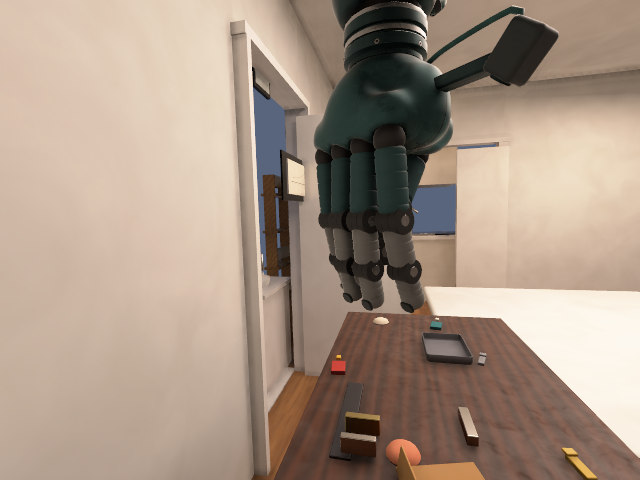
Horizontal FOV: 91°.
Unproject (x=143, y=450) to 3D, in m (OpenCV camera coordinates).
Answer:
(-0.486, 0.580, 0.865)

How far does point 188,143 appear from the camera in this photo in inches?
41.98

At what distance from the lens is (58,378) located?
64.8cm

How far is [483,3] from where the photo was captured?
221.3cm

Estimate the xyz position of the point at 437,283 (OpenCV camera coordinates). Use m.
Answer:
(1.611, 0.596, 4.305)

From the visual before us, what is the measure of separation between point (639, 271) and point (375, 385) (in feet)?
14.761

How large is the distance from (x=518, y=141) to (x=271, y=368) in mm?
3693

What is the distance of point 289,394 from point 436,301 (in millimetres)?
1284

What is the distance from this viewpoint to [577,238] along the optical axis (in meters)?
3.654

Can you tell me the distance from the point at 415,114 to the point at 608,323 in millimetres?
2433

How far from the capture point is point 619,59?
3134mm

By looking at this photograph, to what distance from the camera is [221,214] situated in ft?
4.158

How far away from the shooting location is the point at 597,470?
461mm

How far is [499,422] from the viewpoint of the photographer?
56.9 cm

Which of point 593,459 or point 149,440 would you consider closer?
point 593,459

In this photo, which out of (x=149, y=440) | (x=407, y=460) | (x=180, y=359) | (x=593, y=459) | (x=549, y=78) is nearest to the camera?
(x=407, y=460)

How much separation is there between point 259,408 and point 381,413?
1.089 m

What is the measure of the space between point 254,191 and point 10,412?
102.8 cm

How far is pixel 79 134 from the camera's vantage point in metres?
0.695

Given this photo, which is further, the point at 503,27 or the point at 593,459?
the point at 503,27

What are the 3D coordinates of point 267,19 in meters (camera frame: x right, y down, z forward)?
(-0.293, -1.232, 1.754)

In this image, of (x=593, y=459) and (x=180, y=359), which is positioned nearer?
(x=593, y=459)

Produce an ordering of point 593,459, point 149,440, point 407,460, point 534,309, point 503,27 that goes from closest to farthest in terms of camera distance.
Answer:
point 407,460 → point 593,459 → point 149,440 → point 534,309 → point 503,27
